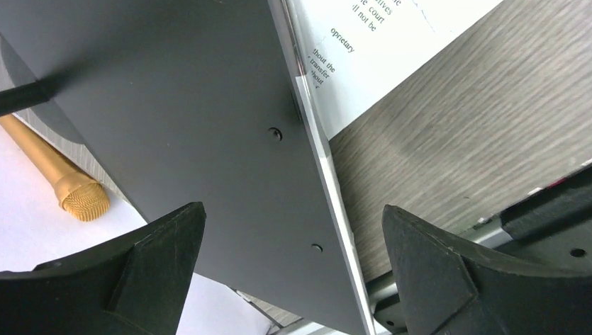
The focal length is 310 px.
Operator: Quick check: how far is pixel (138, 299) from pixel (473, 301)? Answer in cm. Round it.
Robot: 9 cm
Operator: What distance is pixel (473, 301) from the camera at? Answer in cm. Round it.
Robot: 7 cm
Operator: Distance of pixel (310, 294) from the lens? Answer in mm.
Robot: 252 mm
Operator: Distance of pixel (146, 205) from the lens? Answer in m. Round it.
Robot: 0.30 m
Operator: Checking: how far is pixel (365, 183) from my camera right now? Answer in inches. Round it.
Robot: 8 in
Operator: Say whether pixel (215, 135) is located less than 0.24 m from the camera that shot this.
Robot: yes
